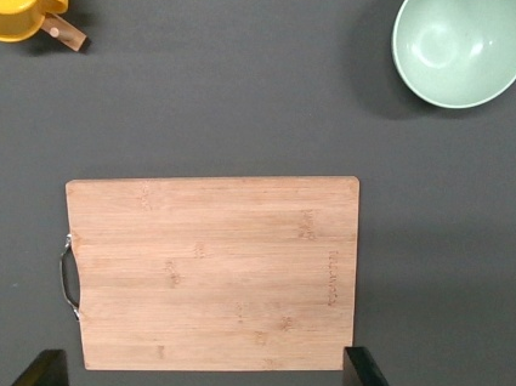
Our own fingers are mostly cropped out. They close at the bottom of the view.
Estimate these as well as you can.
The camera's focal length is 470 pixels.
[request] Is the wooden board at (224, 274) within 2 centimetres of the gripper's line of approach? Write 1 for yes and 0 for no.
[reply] 0
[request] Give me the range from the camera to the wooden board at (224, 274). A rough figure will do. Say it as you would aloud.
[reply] fifty-six centimetres
